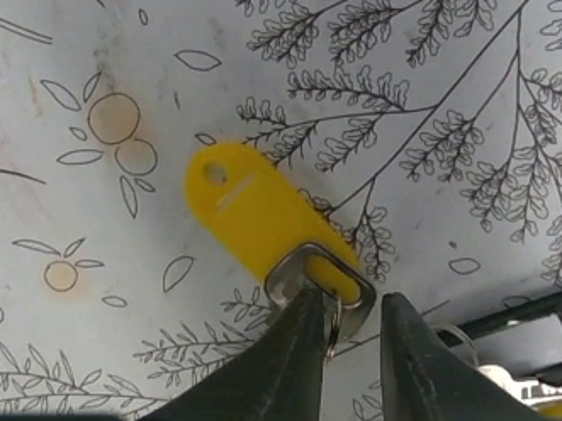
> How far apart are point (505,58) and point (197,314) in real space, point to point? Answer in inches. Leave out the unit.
4
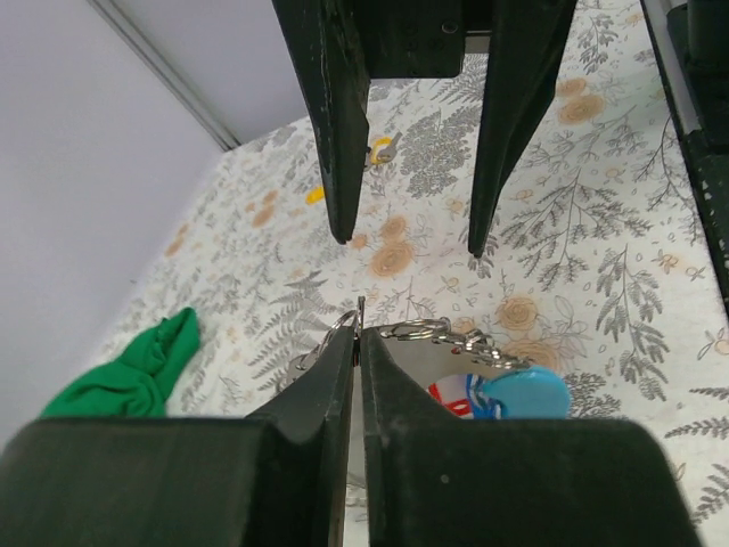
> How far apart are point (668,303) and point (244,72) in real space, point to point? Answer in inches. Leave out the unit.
30
